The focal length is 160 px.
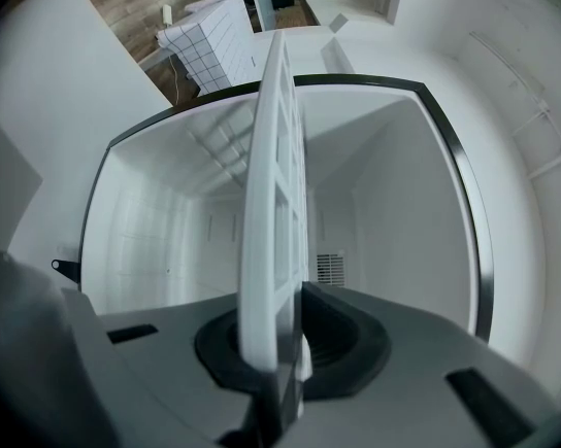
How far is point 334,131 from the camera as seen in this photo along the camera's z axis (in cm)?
14.8

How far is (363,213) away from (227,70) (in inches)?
33.69

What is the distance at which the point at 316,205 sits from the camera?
297mm

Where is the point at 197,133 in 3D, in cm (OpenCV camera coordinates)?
(-9.8, -10.2, 15.5)

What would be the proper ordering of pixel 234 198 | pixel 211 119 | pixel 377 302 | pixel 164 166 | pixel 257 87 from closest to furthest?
pixel 377 302
pixel 257 87
pixel 211 119
pixel 164 166
pixel 234 198

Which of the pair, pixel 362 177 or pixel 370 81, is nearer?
pixel 370 81

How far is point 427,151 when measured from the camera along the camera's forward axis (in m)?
0.09

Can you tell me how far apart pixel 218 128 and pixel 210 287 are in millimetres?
294

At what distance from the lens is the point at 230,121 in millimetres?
140

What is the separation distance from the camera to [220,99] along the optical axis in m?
0.12

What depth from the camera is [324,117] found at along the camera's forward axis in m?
0.13

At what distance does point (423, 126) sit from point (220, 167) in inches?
10.08

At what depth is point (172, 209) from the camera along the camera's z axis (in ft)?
0.99

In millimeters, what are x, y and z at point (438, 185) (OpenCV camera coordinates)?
(121, -27, 84)

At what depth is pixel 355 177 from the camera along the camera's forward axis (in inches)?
9.49

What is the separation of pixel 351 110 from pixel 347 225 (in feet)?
0.67

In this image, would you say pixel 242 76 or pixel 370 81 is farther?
pixel 242 76

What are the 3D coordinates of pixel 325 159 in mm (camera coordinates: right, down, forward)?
(62, -90, 200)

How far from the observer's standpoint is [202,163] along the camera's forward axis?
213 mm

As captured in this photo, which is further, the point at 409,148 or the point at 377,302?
the point at 409,148

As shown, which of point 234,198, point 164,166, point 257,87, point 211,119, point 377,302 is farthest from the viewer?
point 234,198

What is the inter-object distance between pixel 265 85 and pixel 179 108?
0.446 ft

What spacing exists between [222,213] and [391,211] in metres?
0.30
